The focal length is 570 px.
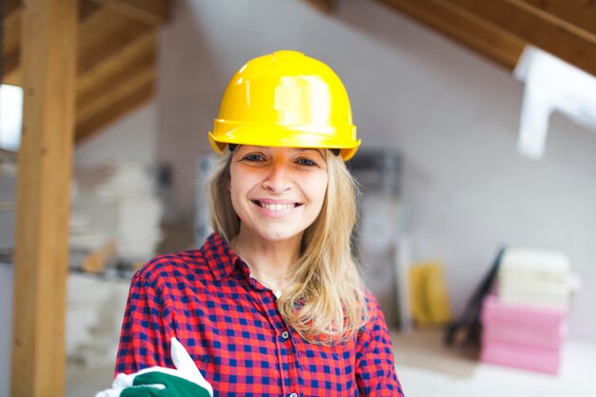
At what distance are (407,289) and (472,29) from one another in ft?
6.94

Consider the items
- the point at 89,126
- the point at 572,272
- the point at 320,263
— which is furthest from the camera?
the point at 89,126

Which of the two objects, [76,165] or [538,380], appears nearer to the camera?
[538,380]

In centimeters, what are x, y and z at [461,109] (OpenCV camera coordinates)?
(141, -77, 492)

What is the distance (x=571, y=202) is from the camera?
4578mm

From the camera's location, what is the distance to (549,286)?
150 inches

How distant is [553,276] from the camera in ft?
12.6

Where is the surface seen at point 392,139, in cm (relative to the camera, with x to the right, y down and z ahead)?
(86, -53, 516)

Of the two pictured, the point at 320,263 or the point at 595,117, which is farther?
the point at 595,117

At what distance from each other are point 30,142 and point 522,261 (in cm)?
310

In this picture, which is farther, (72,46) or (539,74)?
(539,74)

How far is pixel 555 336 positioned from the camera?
3674 mm

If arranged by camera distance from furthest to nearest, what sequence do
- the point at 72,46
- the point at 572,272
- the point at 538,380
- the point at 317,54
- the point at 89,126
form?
the point at 89,126 → the point at 317,54 → the point at 572,272 → the point at 538,380 → the point at 72,46

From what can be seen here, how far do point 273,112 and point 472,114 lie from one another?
159 inches

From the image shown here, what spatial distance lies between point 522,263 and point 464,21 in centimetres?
181

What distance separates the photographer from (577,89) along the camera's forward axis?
3463mm

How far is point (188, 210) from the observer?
6.19 meters

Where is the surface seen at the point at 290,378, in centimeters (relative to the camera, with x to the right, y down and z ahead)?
(-2, 38, 121)

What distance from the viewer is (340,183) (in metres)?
1.33

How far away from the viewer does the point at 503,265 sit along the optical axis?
389 cm

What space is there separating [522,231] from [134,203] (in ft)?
11.1

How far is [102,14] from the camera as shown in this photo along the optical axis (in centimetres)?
612

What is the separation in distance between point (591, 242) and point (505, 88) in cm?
142
